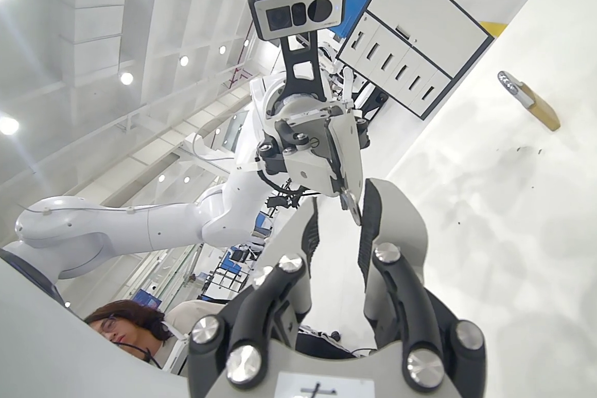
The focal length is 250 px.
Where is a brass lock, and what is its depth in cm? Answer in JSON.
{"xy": [531, 102], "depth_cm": 20.0}
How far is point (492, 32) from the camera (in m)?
1.68
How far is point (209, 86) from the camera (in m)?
5.46
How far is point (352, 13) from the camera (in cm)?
217.4
